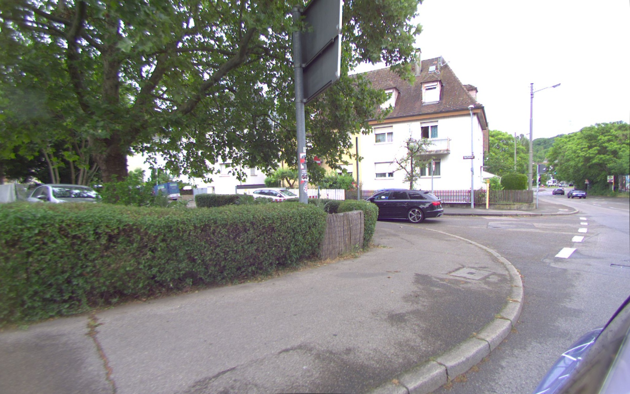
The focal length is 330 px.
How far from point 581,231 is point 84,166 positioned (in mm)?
17420

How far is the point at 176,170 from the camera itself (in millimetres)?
12079

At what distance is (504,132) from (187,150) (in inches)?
2909

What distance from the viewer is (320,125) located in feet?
30.0

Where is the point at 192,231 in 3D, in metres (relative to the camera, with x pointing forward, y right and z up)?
(3.97, -1.44, -0.45)

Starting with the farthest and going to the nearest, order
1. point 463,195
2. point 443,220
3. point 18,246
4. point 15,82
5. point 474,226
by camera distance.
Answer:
point 463,195, point 443,220, point 474,226, point 15,82, point 18,246

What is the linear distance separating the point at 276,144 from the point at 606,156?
213 ft

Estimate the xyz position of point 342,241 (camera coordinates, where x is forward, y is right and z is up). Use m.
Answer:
(6.49, 0.62, -0.93)

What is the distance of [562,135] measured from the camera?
258ft

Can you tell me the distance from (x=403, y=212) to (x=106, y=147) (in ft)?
38.4

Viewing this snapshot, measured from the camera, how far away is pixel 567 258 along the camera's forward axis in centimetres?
727

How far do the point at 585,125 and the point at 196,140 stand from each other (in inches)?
2748

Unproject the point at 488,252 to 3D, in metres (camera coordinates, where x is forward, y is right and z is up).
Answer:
(7.35, 4.00, -1.29)

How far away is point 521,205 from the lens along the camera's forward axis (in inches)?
779

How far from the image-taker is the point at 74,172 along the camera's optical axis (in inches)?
805

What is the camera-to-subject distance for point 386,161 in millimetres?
27241

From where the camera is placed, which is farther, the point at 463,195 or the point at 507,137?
the point at 507,137

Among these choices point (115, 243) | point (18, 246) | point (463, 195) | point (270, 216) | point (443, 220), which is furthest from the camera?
point (463, 195)

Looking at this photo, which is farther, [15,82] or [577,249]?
[577,249]

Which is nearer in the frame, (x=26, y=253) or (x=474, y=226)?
(x=26, y=253)

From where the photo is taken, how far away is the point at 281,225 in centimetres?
491

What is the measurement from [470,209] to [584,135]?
5305 centimetres

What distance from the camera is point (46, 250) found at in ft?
10.2
